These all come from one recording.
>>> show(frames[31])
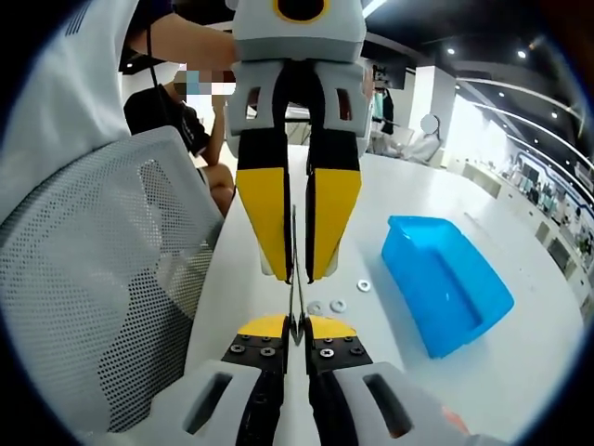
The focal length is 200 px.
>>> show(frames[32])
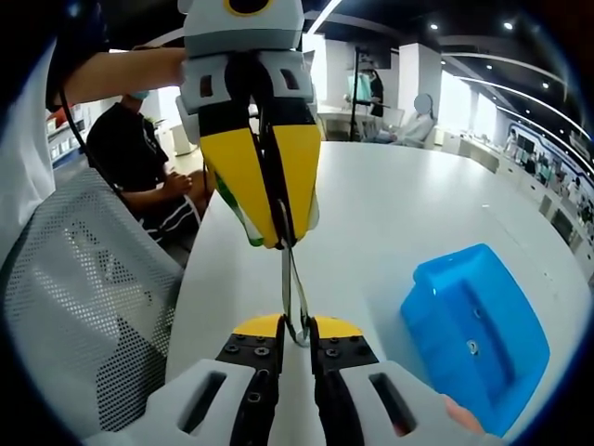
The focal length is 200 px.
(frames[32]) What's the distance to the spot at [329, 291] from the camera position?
175 mm
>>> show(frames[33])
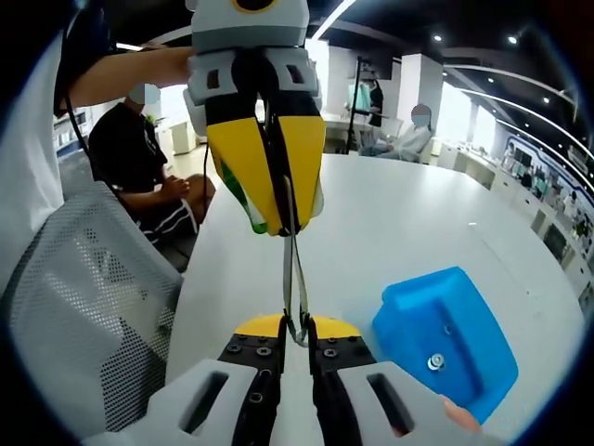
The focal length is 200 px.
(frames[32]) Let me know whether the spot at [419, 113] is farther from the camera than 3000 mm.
nope
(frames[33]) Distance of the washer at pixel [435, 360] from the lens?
126 mm
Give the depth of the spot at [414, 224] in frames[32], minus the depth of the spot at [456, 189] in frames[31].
-310 mm
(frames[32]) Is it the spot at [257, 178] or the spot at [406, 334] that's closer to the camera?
the spot at [257, 178]
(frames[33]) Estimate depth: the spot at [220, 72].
77 mm
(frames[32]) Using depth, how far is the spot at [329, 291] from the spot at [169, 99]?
4583 mm
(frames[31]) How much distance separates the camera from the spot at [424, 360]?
120 mm
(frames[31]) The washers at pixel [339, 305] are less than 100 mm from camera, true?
nope
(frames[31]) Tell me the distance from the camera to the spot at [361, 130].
83 mm
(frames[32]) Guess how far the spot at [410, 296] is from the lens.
135 mm
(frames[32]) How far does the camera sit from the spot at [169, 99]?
2730 mm
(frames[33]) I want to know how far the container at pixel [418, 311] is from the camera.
181 mm
